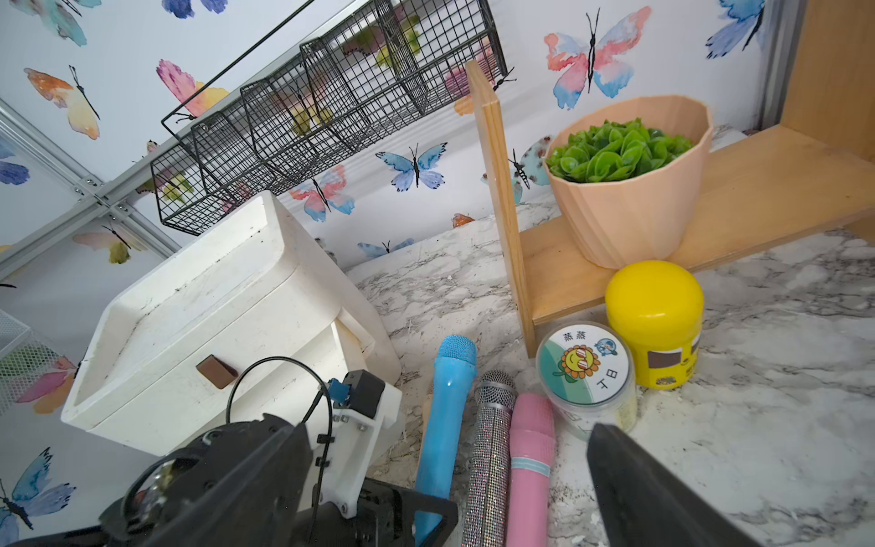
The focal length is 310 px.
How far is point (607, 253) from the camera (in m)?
0.321
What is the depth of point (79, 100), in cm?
54.7
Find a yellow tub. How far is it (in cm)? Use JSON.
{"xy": [655, 317], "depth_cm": 25.6}
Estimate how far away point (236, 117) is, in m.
0.528
